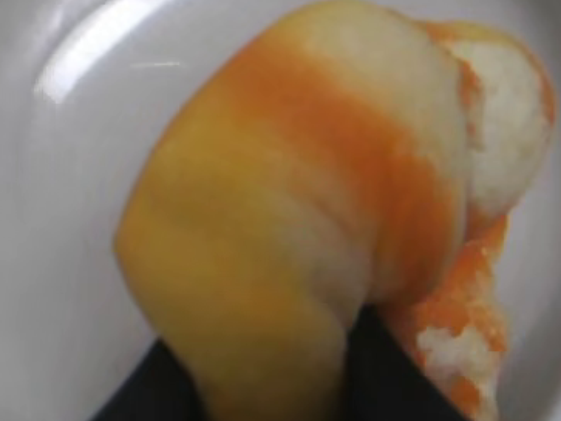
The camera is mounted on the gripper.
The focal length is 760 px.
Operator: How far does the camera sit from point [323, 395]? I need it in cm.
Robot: The distance from the camera to point [323, 395] is 9.7 centimetres.
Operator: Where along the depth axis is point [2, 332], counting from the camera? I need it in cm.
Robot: The photo places point [2, 332] at a depth of 21.0 centimetres.
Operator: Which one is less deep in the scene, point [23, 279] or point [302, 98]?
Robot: Looking at point [23, 279] and point [302, 98], what sits nearer the lens is point [302, 98].
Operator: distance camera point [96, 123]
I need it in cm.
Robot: The estimated depth of point [96, 123] from the camera is 20.3 centimetres.
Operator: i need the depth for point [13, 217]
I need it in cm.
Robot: Point [13, 217] is at a depth of 20.6 centimetres.
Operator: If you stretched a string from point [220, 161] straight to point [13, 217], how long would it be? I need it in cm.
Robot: The direct distance between point [220, 161] and point [13, 217] works out to 13.2 centimetres.
